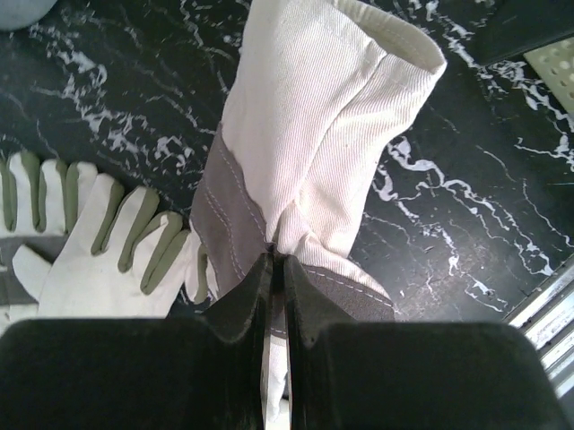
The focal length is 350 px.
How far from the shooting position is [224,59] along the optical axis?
1.256ft

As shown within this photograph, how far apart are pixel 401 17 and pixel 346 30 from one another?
30.1cm

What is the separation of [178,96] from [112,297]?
0.231 meters

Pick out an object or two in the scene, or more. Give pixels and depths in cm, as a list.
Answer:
- cream-white glove (309,134): 13.5 cm

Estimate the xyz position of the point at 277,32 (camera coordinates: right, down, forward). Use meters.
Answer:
(-0.001, -0.072, 0.136)

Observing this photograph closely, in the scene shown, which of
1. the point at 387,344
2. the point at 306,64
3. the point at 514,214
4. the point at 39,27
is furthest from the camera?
the point at 39,27

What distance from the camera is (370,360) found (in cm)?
3.1

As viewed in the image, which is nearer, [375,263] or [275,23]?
[275,23]

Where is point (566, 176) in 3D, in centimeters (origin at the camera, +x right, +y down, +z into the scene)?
(29.5, -4.4, 35.8)

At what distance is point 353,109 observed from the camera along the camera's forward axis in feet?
0.438

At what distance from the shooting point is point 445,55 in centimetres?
36.5

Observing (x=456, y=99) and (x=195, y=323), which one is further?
(x=456, y=99)

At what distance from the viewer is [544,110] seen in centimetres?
35.9

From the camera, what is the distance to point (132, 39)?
391 mm

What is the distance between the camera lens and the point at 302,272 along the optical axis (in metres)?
0.119

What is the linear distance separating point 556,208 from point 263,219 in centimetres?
36.3

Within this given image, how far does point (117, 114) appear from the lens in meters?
0.391

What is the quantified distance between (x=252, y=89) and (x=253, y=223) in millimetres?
57
